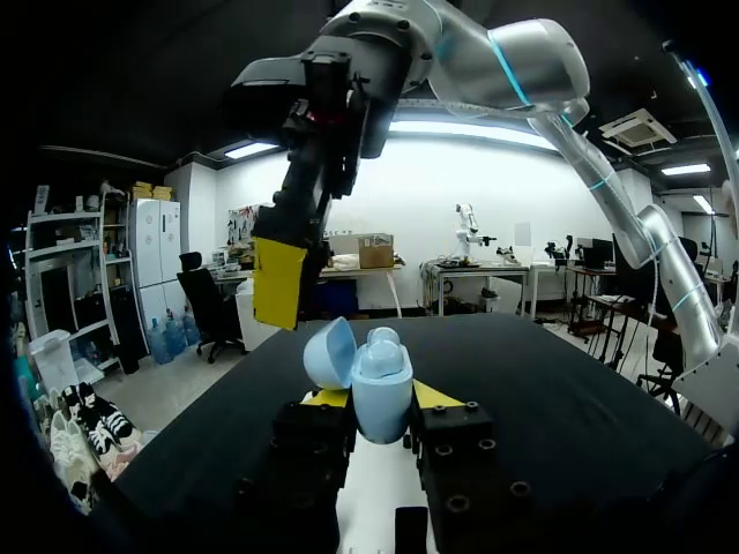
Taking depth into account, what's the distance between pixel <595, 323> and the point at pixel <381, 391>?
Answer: About 322 centimeters.
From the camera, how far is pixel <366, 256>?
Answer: About 247 centimeters.
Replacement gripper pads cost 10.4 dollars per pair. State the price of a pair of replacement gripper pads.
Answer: 10.4 dollars
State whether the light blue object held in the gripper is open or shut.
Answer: It is open, with its rounded lid tilted to the left.
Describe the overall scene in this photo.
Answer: A gripper holds a small light blue object above a dark tabletop in a workshop or lab, with a large silver robot arm reaching overhead. Behind it are a bright white wall, worktables with equipment and another robot arm. Shelves, a white cabinet, water bottles and several shoes are on the left.
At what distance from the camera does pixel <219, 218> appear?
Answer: About 307 centimeters.
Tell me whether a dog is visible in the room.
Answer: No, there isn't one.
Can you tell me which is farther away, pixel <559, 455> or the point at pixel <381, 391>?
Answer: Pixel <559, 455>.
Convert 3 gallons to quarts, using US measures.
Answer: Three US gallons equal 12 quarts.
